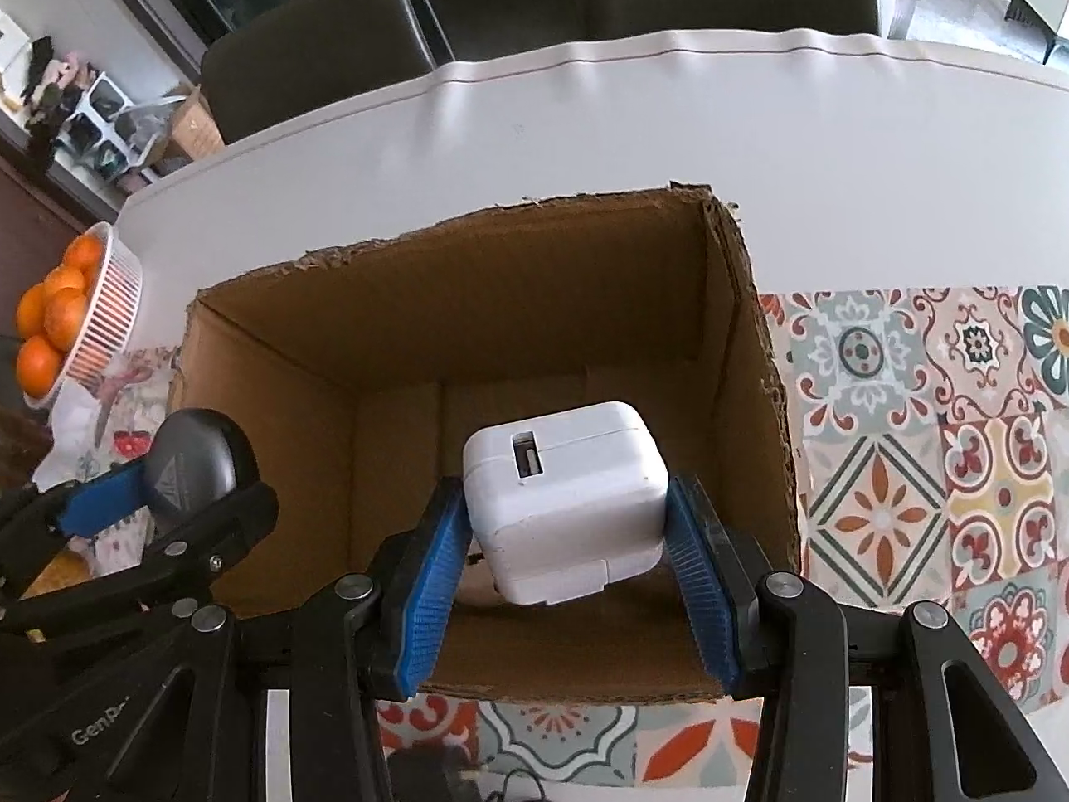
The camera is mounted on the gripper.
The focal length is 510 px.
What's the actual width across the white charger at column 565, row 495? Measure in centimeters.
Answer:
4.2 cm
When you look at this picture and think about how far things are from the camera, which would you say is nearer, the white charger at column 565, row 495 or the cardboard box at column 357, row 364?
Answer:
the white charger
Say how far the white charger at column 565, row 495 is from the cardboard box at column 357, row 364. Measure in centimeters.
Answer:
20.4 cm
